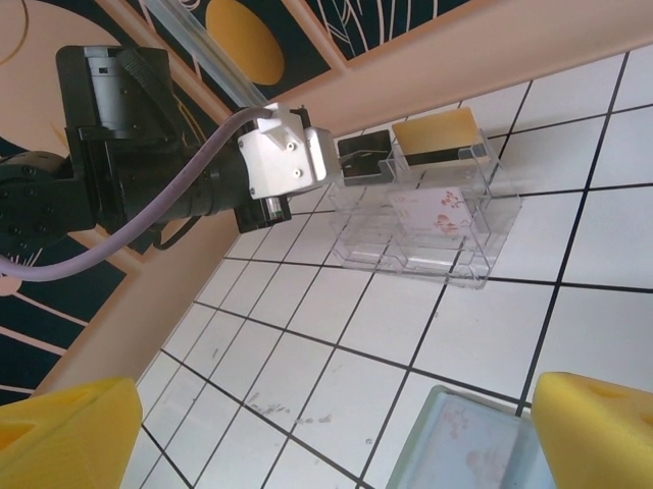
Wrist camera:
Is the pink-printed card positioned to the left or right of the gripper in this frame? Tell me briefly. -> My answer: right.
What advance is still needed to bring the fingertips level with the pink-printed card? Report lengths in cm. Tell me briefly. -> 29 centimeters ahead.
